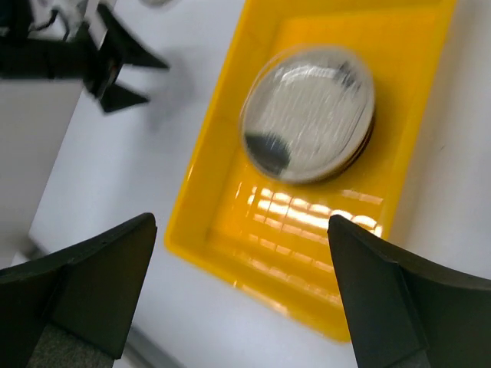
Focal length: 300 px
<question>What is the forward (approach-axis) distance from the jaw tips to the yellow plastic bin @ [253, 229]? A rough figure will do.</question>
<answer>0.12 meters</answer>
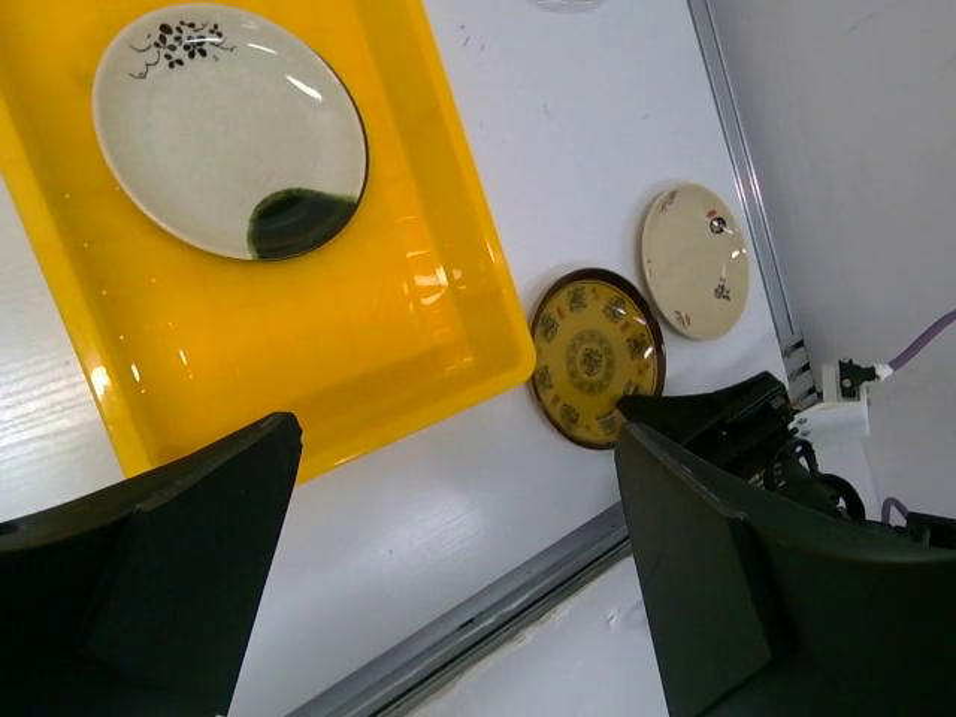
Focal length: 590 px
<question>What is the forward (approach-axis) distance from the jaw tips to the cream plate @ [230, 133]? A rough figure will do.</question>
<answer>0.25 meters</answer>
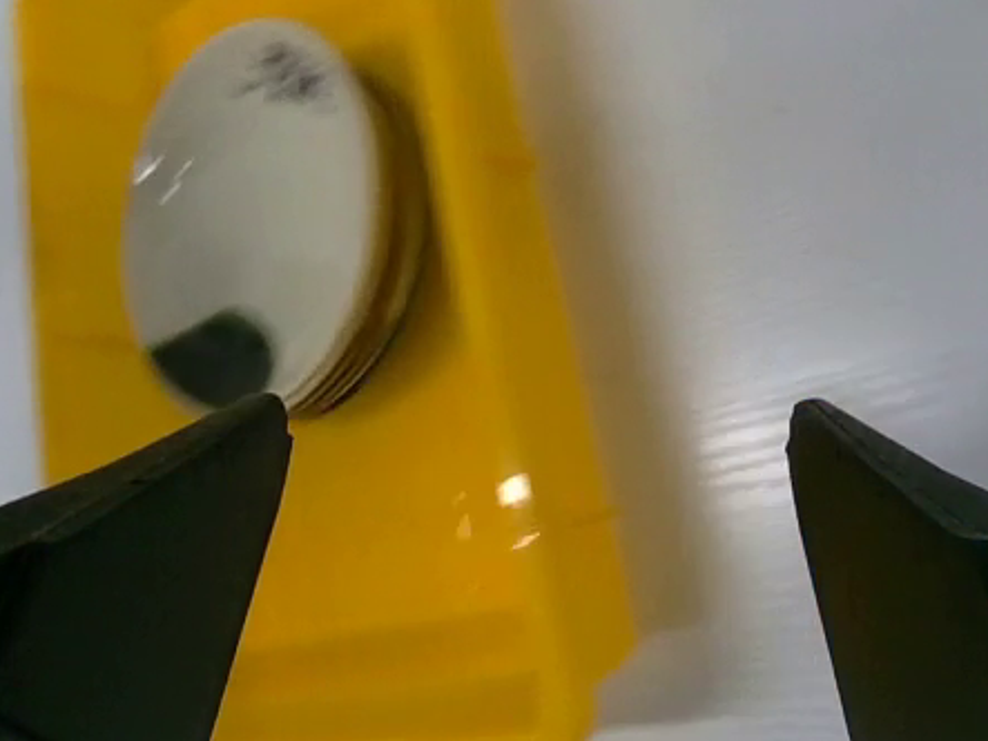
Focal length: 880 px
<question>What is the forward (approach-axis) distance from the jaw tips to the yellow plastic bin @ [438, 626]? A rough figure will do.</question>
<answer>0.04 meters</answer>
